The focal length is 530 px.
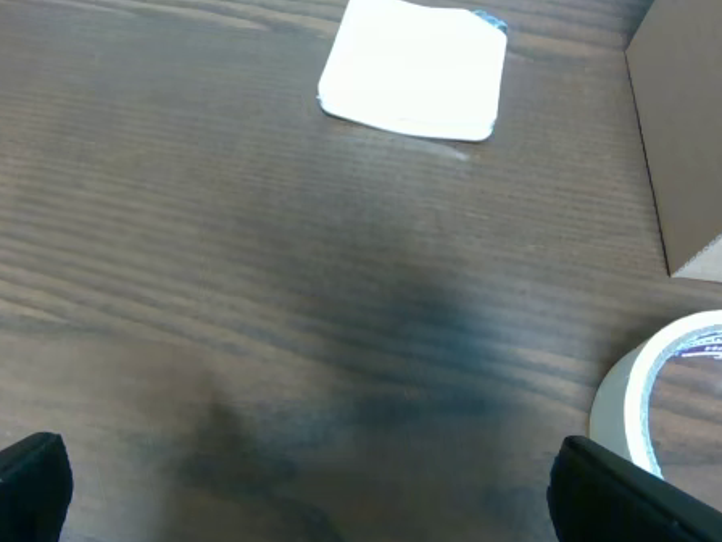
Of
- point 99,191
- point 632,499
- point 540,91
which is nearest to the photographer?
point 632,499

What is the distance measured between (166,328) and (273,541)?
0.08 metres

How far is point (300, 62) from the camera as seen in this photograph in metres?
0.27

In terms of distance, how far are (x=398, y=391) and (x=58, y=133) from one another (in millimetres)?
194

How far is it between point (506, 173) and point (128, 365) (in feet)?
0.58

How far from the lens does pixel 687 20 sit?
0.22 m

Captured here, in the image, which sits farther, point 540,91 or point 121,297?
point 540,91

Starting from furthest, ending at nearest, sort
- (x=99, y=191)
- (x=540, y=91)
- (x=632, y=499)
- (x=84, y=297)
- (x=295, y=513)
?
(x=540, y=91)
(x=99, y=191)
(x=84, y=297)
(x=295, y=513)
(x=632, y=499)

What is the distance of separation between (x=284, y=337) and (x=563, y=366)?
101 millimetres

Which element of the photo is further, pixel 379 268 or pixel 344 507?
pixel 379 268

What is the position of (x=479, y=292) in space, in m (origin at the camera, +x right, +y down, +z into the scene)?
(0.045, 0.008, 0.207)

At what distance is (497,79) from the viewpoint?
25.5cm

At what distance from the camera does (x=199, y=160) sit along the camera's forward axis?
230 millimetres

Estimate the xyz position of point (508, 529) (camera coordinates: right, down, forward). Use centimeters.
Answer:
(4.6, 8.1, 16.7)

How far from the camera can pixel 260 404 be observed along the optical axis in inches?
7.06

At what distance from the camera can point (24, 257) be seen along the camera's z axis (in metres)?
0.20

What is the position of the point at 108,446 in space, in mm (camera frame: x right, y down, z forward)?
(-86, 59, 168)

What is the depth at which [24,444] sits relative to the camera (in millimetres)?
80

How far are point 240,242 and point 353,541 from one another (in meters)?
0.12

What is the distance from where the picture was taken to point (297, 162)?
233 millimetres

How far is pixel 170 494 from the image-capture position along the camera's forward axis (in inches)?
6.41

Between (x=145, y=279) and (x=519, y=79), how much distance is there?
0.659 feet

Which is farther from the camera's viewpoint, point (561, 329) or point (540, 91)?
point (540, 91)
